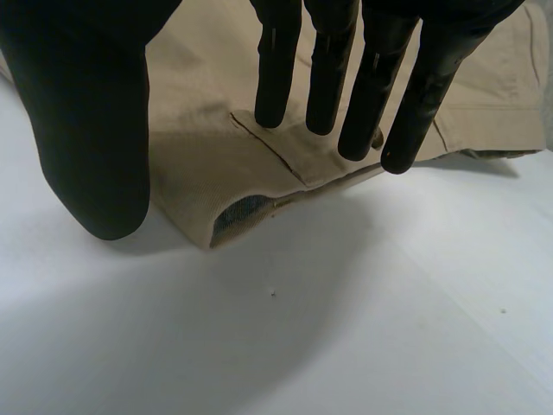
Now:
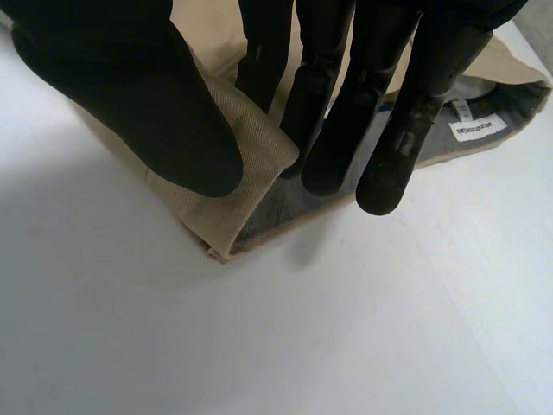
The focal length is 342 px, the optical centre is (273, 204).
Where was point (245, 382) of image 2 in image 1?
out of view
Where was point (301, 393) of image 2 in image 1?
out of view
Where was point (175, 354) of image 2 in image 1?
out of view
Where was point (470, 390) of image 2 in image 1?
out of view
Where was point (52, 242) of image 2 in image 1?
out of view
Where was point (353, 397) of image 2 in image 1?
out of view
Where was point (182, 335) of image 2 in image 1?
out of view
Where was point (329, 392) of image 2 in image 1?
out of view
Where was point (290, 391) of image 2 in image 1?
out of view
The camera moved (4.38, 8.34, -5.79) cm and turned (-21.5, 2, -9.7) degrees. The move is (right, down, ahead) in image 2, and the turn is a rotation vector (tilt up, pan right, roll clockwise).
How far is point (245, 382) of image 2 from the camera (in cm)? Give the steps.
In image 1: out of view, so can't triangulate
Depth by eye ≈ 12.6 cm
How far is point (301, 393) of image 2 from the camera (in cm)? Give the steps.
In image 1: out of view, so can't triangulate
Depth by eye ≈ 13.3 cm
